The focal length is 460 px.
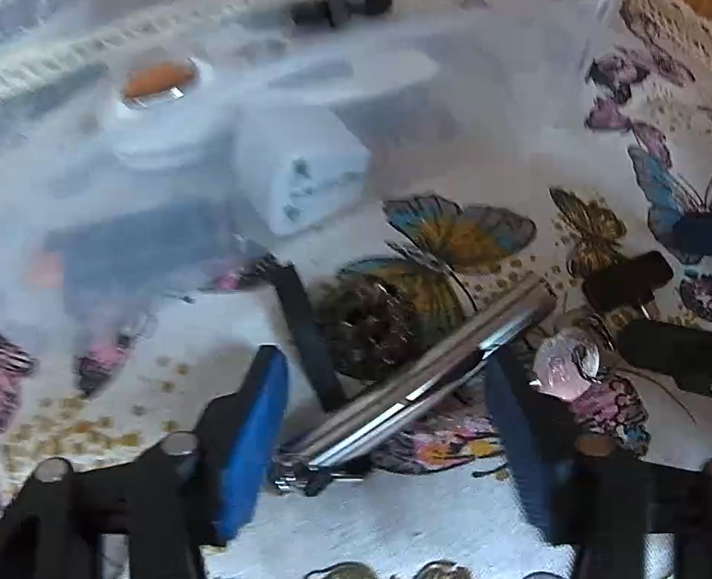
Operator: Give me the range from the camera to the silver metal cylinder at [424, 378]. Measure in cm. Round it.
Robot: 12
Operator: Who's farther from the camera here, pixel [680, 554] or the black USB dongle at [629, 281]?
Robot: black USB dongle at [629, 281]
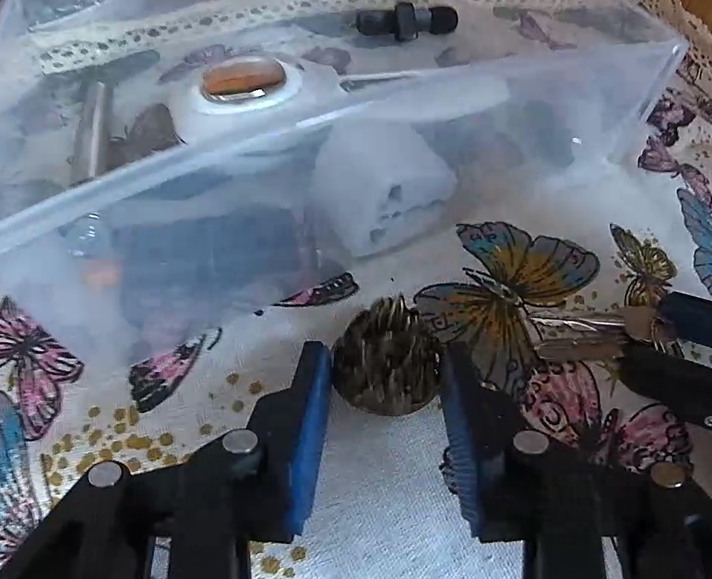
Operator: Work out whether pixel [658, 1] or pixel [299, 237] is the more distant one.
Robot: pixel [658, 1]
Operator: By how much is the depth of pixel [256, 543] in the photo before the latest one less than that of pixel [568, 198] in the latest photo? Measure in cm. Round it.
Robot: 7
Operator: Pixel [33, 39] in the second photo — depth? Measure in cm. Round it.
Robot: 16
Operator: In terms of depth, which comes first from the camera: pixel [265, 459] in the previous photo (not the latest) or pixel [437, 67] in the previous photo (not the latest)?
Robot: pixel [265, 459] in the previous photo (not the latest)
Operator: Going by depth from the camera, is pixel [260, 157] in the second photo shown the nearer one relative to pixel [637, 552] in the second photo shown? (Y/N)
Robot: N.
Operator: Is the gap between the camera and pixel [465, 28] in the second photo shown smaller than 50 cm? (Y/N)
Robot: Y.
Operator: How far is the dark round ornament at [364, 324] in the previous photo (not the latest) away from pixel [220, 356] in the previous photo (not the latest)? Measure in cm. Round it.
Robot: 5
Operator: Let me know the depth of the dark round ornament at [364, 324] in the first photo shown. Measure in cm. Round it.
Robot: 14
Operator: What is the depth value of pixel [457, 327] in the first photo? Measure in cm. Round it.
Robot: 14
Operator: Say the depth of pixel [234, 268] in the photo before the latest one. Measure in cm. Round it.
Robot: 15
